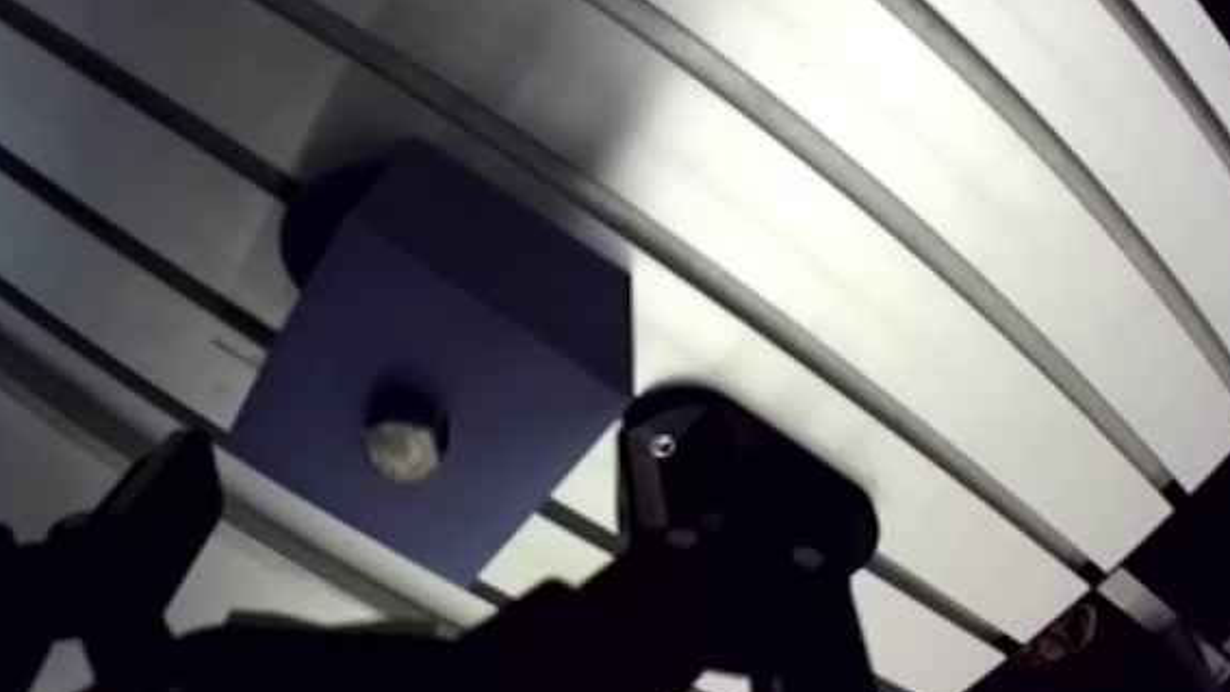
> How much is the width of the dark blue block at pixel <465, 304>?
approximately 73 millimeters
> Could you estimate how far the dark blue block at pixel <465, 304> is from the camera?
approximately 176 millimeters
